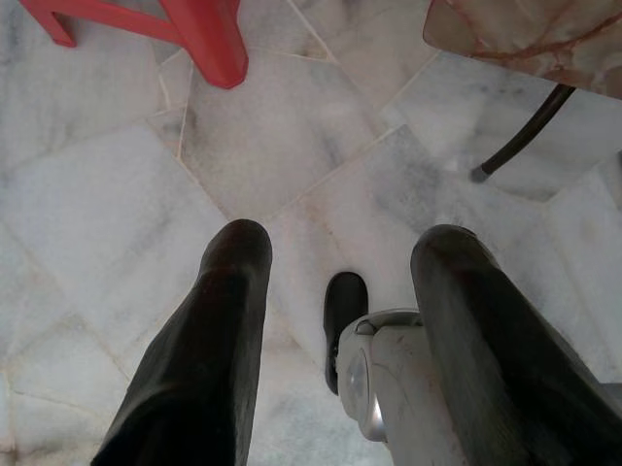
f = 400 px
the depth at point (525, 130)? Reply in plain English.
Maybe 0.55 m.
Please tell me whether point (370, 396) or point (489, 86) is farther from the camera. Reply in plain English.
Point (489, 86) is further.
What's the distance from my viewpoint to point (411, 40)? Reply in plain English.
0.68 m, roughly.
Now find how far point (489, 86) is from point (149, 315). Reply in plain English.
approx 0.70 m
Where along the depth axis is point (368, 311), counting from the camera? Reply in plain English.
Close to 0.66 m.
